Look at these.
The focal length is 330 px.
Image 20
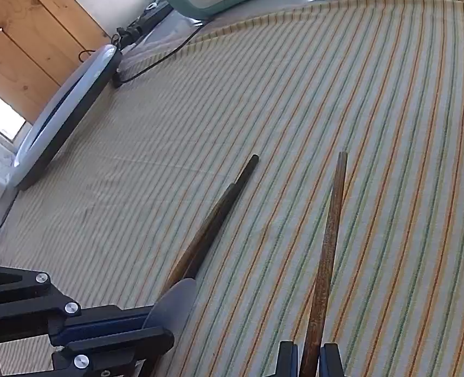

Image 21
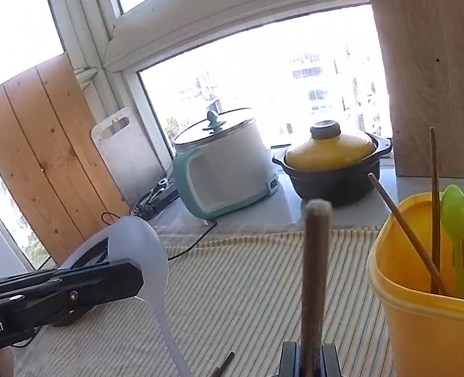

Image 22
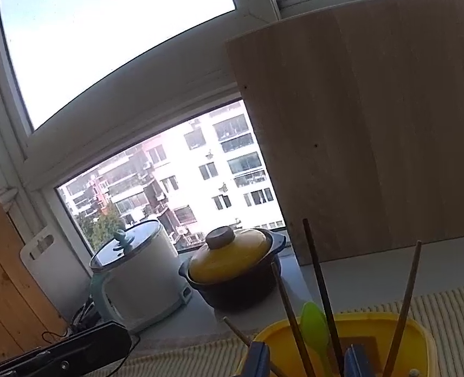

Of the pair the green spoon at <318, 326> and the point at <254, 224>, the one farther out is the point at <254, 224>.
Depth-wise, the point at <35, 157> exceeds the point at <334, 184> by 0.227 meters.
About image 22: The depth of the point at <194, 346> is 0.478 meters.
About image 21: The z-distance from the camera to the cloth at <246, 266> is 0.458 meters.
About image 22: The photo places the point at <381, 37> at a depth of 0.422 meters.
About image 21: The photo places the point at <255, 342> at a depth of 0.336 meters.
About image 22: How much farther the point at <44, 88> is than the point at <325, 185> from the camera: 0.177 meters.
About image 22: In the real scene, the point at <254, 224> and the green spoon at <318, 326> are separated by 0.481 meters, point to point.
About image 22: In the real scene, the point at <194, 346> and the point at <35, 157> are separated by 0.618 meters, point to point.
